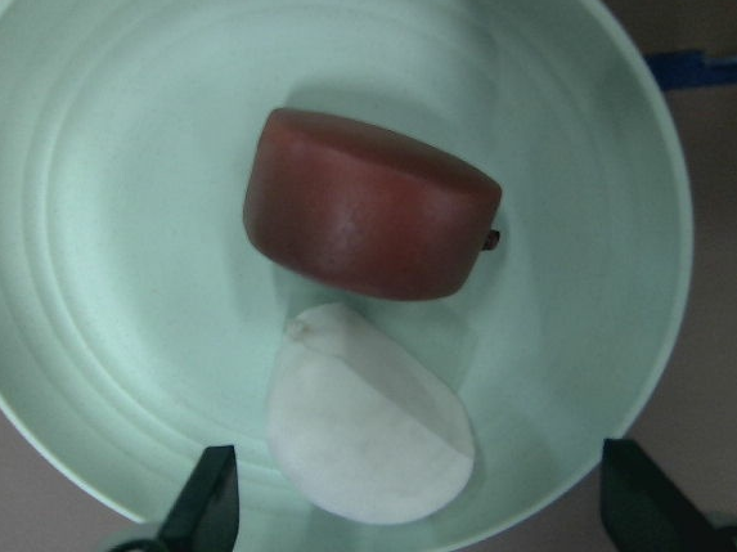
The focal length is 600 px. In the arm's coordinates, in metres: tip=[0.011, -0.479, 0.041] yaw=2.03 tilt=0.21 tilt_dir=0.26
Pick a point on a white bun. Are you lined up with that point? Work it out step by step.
White bun: at (368, 438)
Spot straight below the gripper: (414, 438)
Error right in the picture ≈ -0.013 m
Error up in the picture ≈ 0.003 m
Picture right, in the arm's axes = (cos(yaw), sin(yaw)) = (cos(2.03), sin(2.03)) = (-0.443, 0.896)
Picture up, in the arm's axes = (-sin(yaw), cos(yaw)) = (-0.896, -0.443)
Move = error right × picture right + error up × picture up = -0.013 × (-0.443, 0.896) + 0.003 × (-0.896, -0.443) = (0.003, -0.013) m
New position = tip + move = (0.011, -0.479) + (0.003, -0.013) = (0.014, -0.492) m
Distance to move = √(0.003² + (-0.013)²) = 0.013 m
Lined up (within 0.02 m)? 0.013 < 0.02, so yes
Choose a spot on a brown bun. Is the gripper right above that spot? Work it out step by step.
Brown bun: at (365, 205)
Spot straight below the gripper: (414, 438)
Error right in the picture ≈ -0.012 m
Error up in the picture ≈ 0.074 m
Picture right, in the arm's axes = (cos(yaw), sin(yaw)) = (cos(2.03), sin(2.03)) = (-0.443, 0.896)
Picture up, in the arm's axes = (-sin(yaw), cos(yaw)) = (-0.896, -0.443)
Move = error right × picture right + error up × picture up = -0.012 × (-0.443, 0.896) + 0.074 × (-0.896, -0.443) = (-0.061, -0.044) m
New position = tip + move = (0.011, -0.479) + (-0.061, -0.044) = (-0.050, -0.523) m
Distance to move = √((-0.061)² + (-0.044)²) = 0.075 m
Lined up (within 0.02 m)? 0.075 ≥ 0.02, so no
